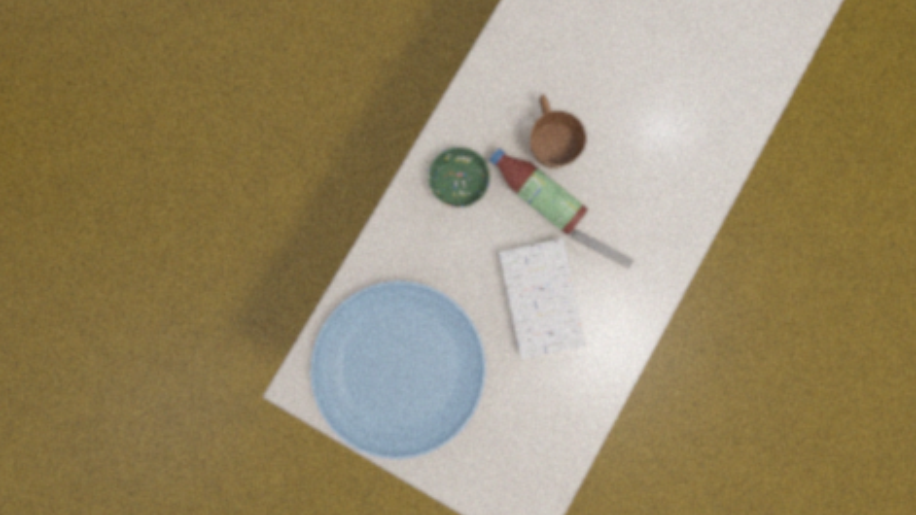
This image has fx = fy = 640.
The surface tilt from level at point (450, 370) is 3 deg.
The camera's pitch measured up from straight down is 2 deg.
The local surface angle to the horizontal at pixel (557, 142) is 0 deg.
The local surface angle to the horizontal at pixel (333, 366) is 26 deg.
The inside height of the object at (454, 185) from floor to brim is 4.0 cm.
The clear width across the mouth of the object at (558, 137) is 8.8 cm.
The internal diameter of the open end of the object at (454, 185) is 9.7 cm.
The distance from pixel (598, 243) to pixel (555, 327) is 15.4 cm.
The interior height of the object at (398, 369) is 2.9 cm.
